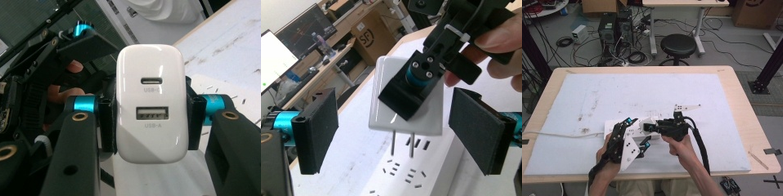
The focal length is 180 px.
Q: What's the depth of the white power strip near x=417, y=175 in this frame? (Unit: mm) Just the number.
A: 195
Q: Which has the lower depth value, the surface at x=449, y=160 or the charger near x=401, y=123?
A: charger near x=401, y=123
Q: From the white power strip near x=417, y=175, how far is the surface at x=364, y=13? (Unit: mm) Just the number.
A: 3005
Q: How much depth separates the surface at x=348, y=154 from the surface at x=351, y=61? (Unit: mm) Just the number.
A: 2445
